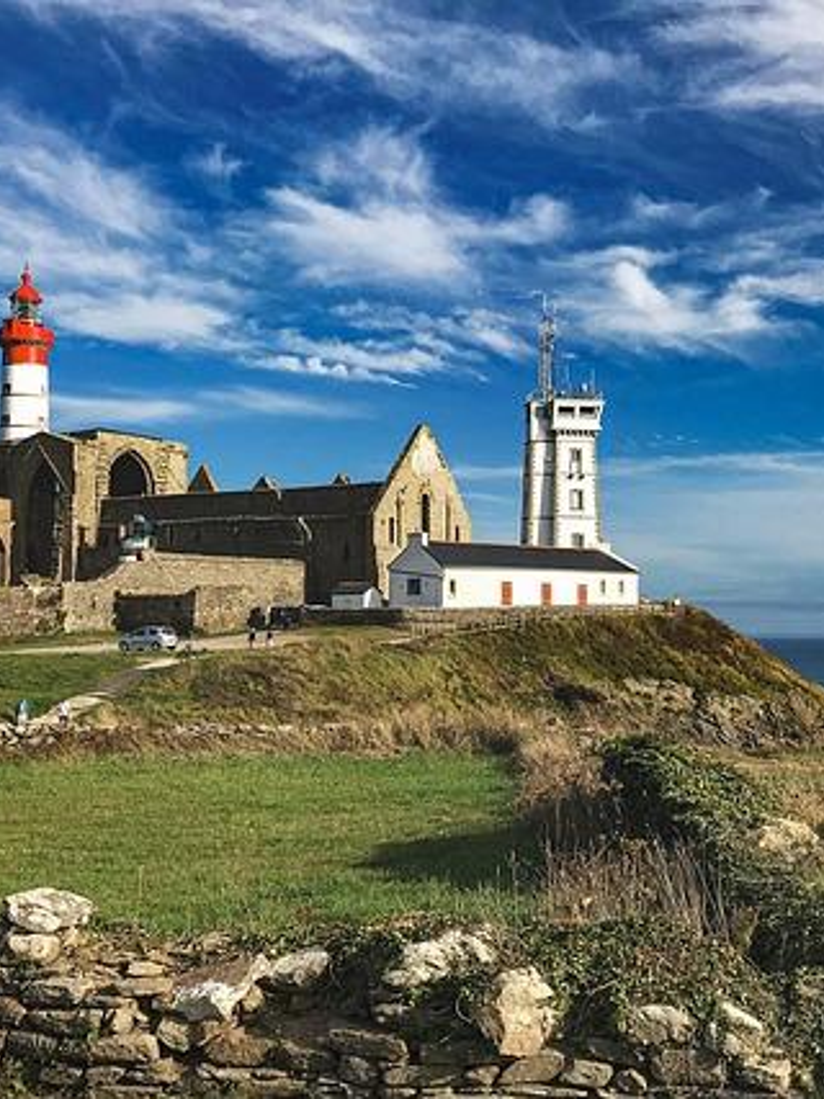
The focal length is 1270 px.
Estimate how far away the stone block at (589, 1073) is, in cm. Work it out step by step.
Endpoints: (562, 1071), (612, 1079)
Physical span ≈ 27.1 cm
Apparent span = √((612 − 562)² + (1079 − 1071)²) = 51 px
Depth = focal length × physical span ÷ apparent span = 1270 × 27.1 ÷ 51 = 674.8 cm
